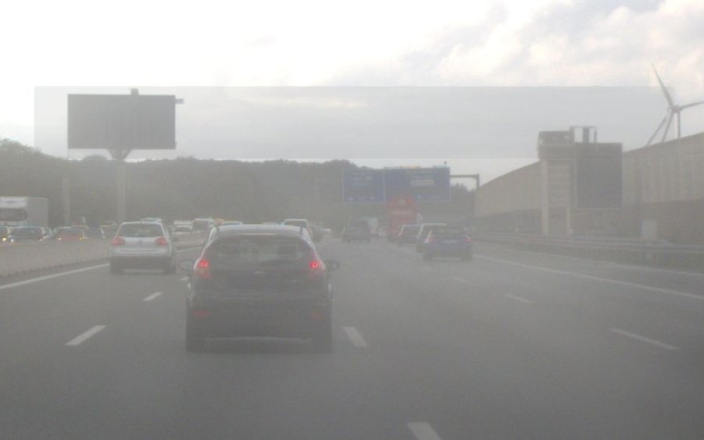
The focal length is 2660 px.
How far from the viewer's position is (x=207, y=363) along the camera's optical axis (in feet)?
90.7

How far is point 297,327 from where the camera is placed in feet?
93.0

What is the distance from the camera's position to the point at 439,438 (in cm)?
1834

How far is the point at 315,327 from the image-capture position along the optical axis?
1116 inches

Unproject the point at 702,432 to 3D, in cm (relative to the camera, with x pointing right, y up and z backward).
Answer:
(249, -150, -1899)

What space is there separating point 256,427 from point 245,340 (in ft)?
31.9

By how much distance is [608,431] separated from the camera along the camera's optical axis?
751 inches

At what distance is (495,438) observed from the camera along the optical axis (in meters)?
18.3

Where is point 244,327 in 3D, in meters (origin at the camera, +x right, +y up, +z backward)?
(-1.15, -1.14, -28.35)

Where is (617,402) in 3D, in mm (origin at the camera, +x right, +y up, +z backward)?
(2177, -1487, -21936)

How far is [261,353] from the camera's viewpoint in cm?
2881

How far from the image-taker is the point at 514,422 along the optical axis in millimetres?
19805

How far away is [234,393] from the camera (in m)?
22.6

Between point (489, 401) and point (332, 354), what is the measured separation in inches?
270
